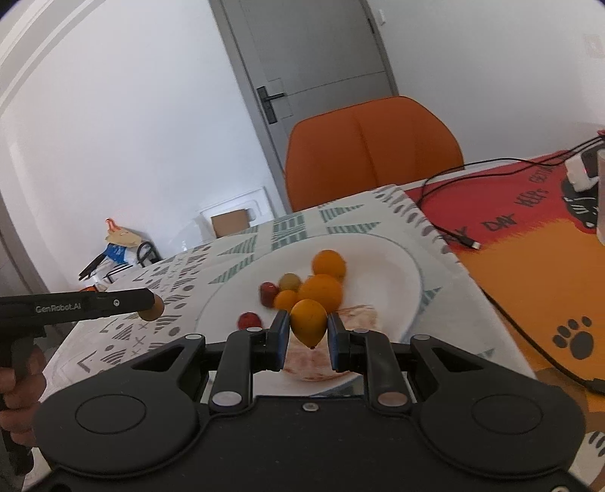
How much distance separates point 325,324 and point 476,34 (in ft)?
3.24

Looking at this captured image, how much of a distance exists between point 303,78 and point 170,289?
145.5cm

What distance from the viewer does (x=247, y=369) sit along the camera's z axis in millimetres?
70

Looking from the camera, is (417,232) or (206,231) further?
(206,231)

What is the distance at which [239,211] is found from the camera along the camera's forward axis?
1711 millimetres

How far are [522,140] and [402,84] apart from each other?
949mm

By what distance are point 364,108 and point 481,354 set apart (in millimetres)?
731

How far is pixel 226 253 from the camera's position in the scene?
0.46 metres

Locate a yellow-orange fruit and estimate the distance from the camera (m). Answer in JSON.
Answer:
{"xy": [308, 326], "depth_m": 0.122}

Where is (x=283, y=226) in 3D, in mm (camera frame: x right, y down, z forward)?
(-47, -41, 481)

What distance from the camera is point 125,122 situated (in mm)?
1419

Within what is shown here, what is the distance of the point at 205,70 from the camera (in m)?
1.34

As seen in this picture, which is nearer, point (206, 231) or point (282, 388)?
point (282, 388)

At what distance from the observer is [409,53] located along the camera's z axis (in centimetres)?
108.5

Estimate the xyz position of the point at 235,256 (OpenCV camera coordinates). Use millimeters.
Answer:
(-120, 10, 438)

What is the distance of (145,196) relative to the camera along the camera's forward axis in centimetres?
166.4

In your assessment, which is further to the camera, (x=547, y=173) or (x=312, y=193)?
(x=312, y=193)

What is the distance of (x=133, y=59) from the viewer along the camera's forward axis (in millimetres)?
1230
